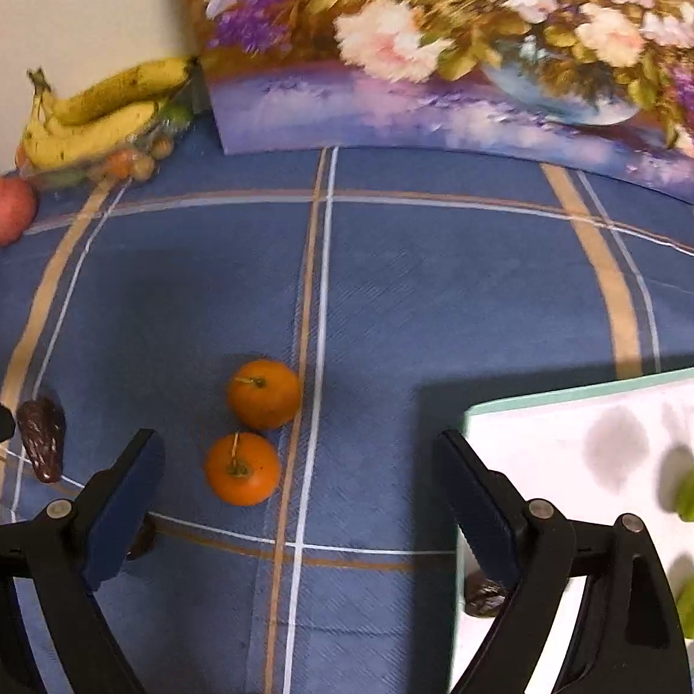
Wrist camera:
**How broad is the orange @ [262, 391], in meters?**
around 0.035m

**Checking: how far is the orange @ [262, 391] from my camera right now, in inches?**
around 6.7in

